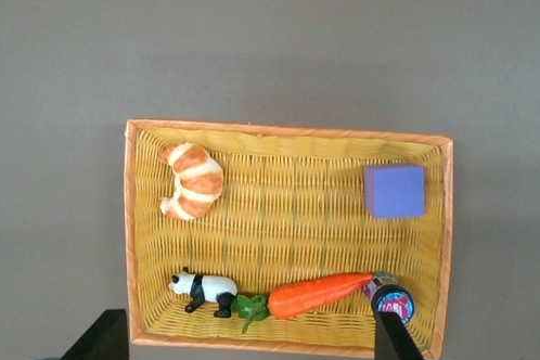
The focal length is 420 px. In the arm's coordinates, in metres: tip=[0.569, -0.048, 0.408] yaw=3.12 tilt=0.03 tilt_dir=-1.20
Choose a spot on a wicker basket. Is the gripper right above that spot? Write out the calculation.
Wicker basket: pixel (290, 220)
Spot straight below the gripper: (274, 204)
Gap right in the picture ≈ 0.021 m
Gap up in the picture ≈ -0.023 m
Picture right, in the arm's axes = (cos(yaw), sin(yaw)) = (cos(3.12), sin(3.12)) = (-1.000, 0.022)
Picture up, in the arm's axes = (-sin(yaw), cos(yaw)) = (-0.022, -1.000)
Move = gap right * picture right + gap up * picture up = 0.021 * (-1.000, 0.022) + (-0.023) * (-0.022, -1.000) = (-0.020, 0.023) m
Target = tip + move = (0.569, -0.048) + (-0.020, 0.023) = (0.549, -0.025) m
Distance to move = sqrt((-0.020)^2 + 0.023^2) = 0.030 m
Lined up (within 0.02 m)? 0.030 >= 0.02, so no
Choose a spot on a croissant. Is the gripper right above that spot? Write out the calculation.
Croissant: pixel (198, 183)
Spot straight below the gripper: (274, 204)
Gap right in the picture ≈ -0.090 m
Gap up in the picture ≈ 0.034 m
Picture right, in the arm's axes = (cos(yaw), sin(yaw)) = (cos(3.12), sin(3.12)) = (-1.000, 0.022)
Picture up, in the arm's axes = (-sin(yaw), cos(yaw)) = (-0.022, -1.000)
Move = gap right * picture right + gap up * picture up = -0.090 * (-1.000, 0.022) + 0.034 * (-0.022, -1.000) = (0.089, -0.036) m
Target = tip + move = (0.569, -0.048) + (0.089, -0.036) = (0.658, -0.084) m
Distance to move = sqrt(0.089^2 + (-0.036)^2) = 0.096 m
Lined up (within 0.02 m)? 0.096 >= 0.02, so no
